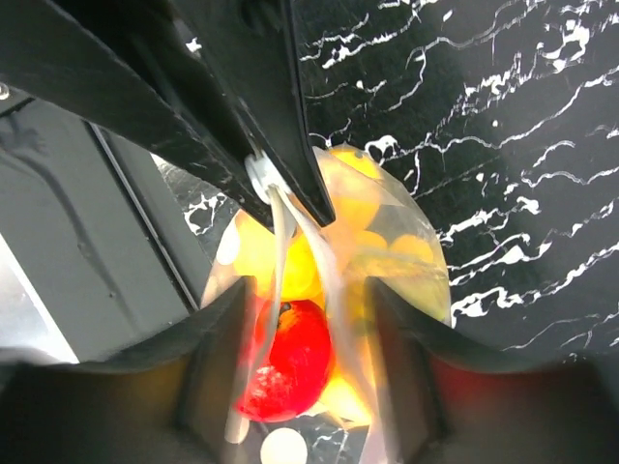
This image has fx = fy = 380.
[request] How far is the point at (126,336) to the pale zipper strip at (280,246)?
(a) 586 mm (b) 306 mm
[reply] (b) 306 mm
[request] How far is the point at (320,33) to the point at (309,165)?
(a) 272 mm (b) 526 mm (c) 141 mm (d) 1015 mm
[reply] (a) 272 mm
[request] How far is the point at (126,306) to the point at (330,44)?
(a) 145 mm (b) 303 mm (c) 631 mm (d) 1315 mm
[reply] (b) 303 mm
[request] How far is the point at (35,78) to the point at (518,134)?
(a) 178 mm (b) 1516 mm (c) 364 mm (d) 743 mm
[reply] (c) 364 mm
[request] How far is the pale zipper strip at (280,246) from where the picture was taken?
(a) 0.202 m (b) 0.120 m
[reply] (b) 0.120 m
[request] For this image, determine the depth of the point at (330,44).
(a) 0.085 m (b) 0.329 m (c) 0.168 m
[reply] (b) 0.329 m
